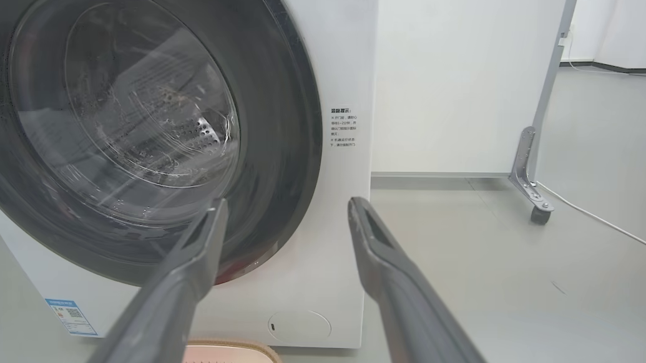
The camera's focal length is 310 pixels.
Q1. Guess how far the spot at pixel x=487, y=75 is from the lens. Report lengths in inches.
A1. 36 in

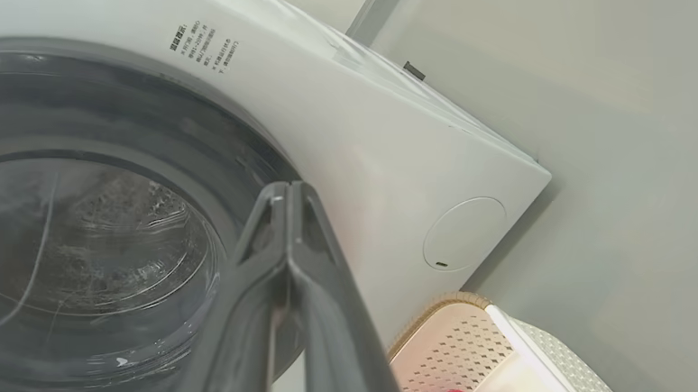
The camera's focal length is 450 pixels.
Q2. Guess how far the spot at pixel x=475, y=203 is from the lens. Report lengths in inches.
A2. 22 in

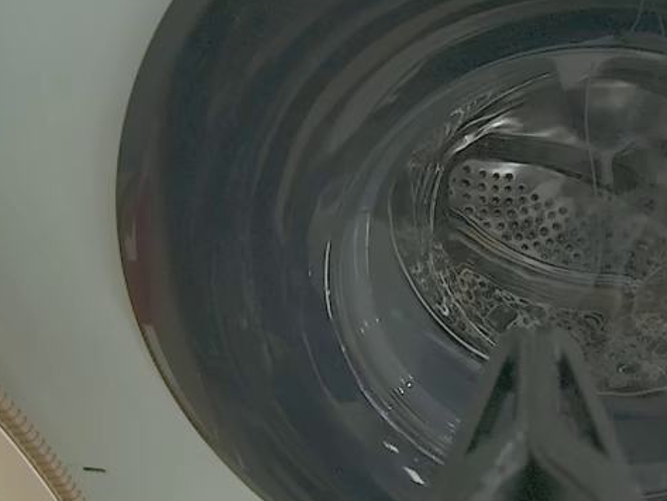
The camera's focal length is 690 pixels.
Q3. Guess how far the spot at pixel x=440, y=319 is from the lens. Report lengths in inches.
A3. 18 in

